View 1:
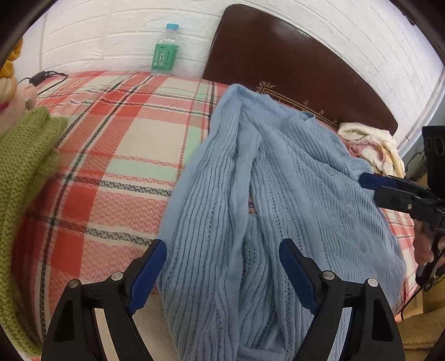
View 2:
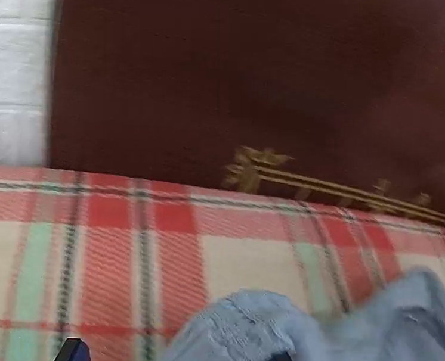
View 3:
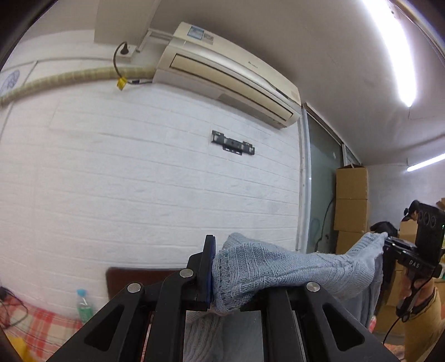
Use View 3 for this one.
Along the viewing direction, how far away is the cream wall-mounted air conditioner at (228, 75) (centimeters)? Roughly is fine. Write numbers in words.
fifty-nine centimetres

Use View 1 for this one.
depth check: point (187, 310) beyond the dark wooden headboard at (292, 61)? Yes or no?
no

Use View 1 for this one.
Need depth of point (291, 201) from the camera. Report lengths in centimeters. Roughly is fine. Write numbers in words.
eighteen centimetres

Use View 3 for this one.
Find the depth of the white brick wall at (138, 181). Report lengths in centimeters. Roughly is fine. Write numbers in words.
fifty-six centimetres

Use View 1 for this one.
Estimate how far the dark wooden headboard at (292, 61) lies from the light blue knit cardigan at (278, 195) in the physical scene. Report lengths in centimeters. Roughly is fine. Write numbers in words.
forty-one centimetres

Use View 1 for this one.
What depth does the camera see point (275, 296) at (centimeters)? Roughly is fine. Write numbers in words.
eleven centimetres

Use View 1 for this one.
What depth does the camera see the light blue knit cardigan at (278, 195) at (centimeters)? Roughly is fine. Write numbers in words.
eighteen centimetres

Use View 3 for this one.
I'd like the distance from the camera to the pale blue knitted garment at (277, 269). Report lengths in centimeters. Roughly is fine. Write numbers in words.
seven centimetres

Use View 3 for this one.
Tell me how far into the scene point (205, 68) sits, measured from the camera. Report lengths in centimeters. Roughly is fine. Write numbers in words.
fifty-six centimetres

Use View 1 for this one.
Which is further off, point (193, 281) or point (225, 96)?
point (225, 96)

